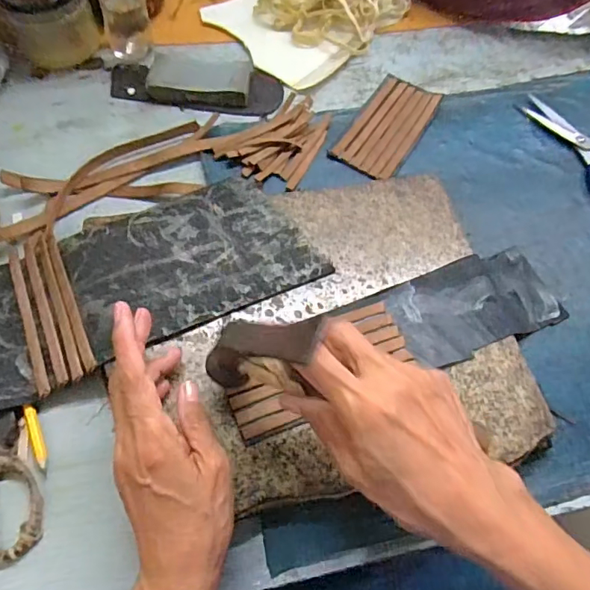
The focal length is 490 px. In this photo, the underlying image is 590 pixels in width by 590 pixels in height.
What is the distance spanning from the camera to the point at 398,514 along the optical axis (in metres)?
0.250

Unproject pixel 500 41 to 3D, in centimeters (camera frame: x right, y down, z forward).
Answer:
(24.4, -30.1, 58.4)

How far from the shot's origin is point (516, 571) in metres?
0.239

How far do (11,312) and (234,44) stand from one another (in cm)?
37.7

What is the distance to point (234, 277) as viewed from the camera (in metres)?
0.395

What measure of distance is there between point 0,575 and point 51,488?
0.187 feet

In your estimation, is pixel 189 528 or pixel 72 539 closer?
pixel 189 528

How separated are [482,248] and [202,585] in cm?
35.6

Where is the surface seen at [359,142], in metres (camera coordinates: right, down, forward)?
(0.066, -0.156, 0.501)

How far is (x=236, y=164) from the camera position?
1.574ft

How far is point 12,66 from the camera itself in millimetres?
520

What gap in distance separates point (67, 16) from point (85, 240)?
0.264 meters

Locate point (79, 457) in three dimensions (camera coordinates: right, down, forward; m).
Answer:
(-0.157, 0.118, 0.358)

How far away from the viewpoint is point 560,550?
25.0 centimetres

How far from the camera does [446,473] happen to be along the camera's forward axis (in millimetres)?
248

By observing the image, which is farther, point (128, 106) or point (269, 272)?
point (128, 106)

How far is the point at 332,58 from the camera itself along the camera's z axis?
0.552 meters

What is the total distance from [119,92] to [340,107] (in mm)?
234

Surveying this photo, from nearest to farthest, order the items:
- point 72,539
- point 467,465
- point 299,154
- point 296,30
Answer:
1. point 467,465
2. point 72,539
3. point 299,154
4. point 296,30

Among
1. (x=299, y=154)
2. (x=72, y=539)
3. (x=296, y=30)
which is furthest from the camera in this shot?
(x=296, y=30)

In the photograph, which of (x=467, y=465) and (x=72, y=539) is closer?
(x=467, y=465)

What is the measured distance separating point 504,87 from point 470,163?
12.0 centimetres

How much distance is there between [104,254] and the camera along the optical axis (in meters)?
0.399
